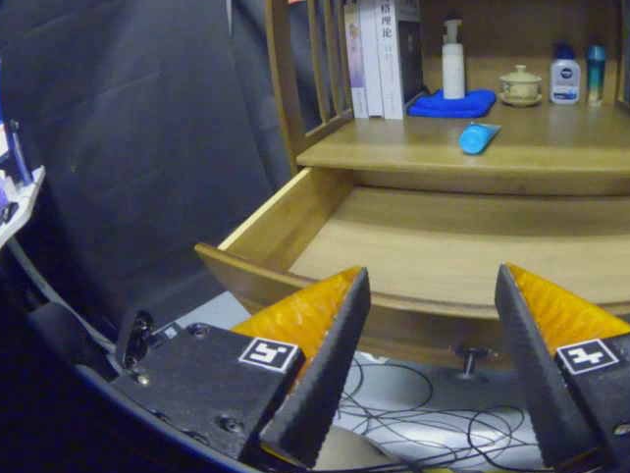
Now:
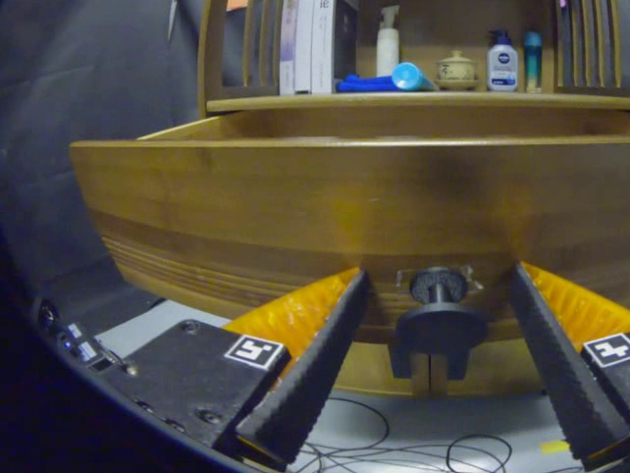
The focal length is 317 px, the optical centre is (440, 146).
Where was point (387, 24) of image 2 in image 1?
[450, 38]
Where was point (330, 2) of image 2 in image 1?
[392, 30]
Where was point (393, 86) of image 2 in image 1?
[459, 116]
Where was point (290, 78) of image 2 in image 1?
[363, 103]
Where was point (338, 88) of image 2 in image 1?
[408, 114]
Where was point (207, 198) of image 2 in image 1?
hidden
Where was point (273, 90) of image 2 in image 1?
[348, 116]
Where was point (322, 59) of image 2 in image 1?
[391, 87]
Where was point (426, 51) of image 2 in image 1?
[490, 62]
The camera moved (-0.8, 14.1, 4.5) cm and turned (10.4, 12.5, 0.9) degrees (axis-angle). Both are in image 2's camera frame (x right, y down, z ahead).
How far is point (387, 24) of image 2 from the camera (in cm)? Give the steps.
In image 1: (450, 38)
Lens distortion: too large to triangulate
Estimated depth ≈ 57.1 cm
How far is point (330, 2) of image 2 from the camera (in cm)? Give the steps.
In image 1: (392, 30)
Lens distortion: too large to triangulate
Estimated depth ≈ 44.0 cm
